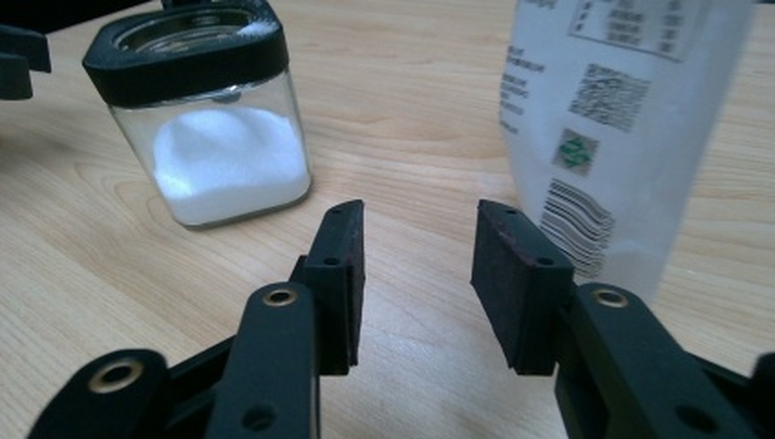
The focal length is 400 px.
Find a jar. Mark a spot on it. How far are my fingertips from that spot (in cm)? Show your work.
Where the fingertips would meet: at (418, 242), depth ~ 11.2 cm
Jar: at (187, 64), depth ~ 14.0 cm
Ahead = object depth - fingertip depth = 14.0 - 11.2 = 2.8 cm
Right of the fingertips ~ -7.9 cm
Down from the fingertips ~ -6.1 cm
Straight-line distance = sqrt(ahead**2 + right**2 + down**2) = sqrt(2.8**2 + (-7.9)**2 + (-6.1)**2) = 10.4 cm
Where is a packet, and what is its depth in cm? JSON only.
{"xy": [616, 72], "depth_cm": 10.9}
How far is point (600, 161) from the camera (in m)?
0.118
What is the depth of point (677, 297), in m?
0.146
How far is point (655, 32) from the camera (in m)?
0.097
